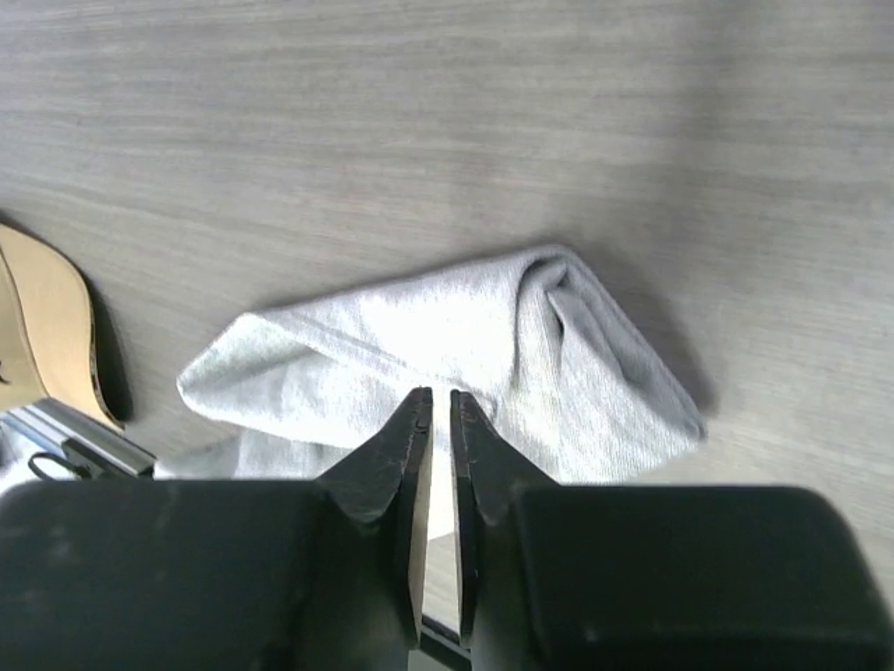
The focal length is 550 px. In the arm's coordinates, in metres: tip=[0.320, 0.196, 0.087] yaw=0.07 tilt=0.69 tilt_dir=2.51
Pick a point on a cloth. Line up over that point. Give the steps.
Cloth: at (523, 329)
Spot straight below the gripper: (516, 337)
Error right in the picture: about 0.001 m
Error up in the picture: about 0.003 m
Picture right, in the arm's axes = (cos(yaw), sin(yaw)) = (cos(0.07), sin(0.07)) = (0.998, 0.070)
Picture up, in the arm's axes = (-sin(yaw), cos(yaw)) = (-0.070, 0.998)
Move = error right * picture right + error up * picture up = 0.001 * (0.998, 0.070) + 0.003 * (-0.070, 0.998) = (0.001, 0.003) m
Goal = tip + move = (0.320, 0.196) + (0.001, 0.003) = (0.321, 0.199) m
Distance to move = sqrt(0.001^2 + 0.003^2) = 0.003 m
Lined up before moving (within 0.02 m)? 0.003 < 0.02, so yes
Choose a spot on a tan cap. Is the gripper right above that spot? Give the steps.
Tan cap: at (48, 350)
Spot straight below the gripper: (516, 337)
Error right in the picture: about -0.384 m
Error up in the picture: about -0.109 m
Picture right, in the arm's axes = (cos(yaw), sin(yaw)) = (cos(0.07), sin(0.07)) = (0.998, 0.070)
Picture up, in the arm's axes = (-sin(yaw), cos(yaw)) = (-0.070, 0.998)
Move = error right * picture right + error up * picture up = -0.384 * (0.998, 0.070) + (-0.109) * (-0.070, 0.998) = (-0.376, -0.136) m
Goal = tip + move = (0.320, 0.196) + (-0.376, -0.136) = (-0.056, 0.060) m
Distance to move = sqrt((-0.376)^2 + (-0.136)^2) = 0.400 m
Lined up (within 0.02 m)? 0.400 >= 0.02, so no
